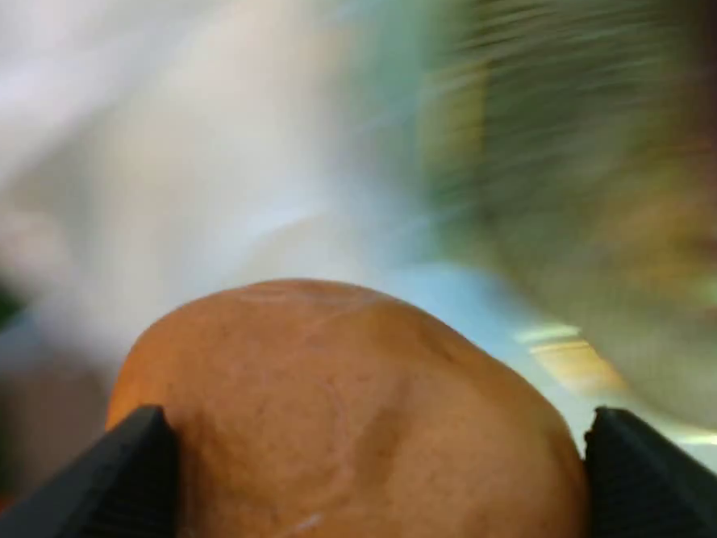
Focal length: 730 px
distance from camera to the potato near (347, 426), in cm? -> 9.8
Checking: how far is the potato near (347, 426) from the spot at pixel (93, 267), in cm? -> 19.5
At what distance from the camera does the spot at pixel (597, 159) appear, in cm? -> 24.3
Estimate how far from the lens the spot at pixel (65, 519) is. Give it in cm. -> 8.2
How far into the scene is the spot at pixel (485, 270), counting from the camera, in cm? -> 26.2
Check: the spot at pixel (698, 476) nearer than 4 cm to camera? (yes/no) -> no
